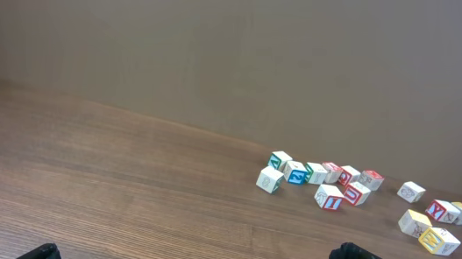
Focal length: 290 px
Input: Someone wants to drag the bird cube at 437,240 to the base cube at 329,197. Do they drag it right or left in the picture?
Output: Left.
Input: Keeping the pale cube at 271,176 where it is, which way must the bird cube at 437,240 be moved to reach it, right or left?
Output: Left.
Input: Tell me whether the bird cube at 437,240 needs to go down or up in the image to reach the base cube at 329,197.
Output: Up.
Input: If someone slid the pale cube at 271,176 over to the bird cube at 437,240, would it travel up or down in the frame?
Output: Down.
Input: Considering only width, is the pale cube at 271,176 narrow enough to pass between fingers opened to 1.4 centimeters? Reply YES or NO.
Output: NO.
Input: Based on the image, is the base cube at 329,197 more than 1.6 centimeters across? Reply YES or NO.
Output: YES.
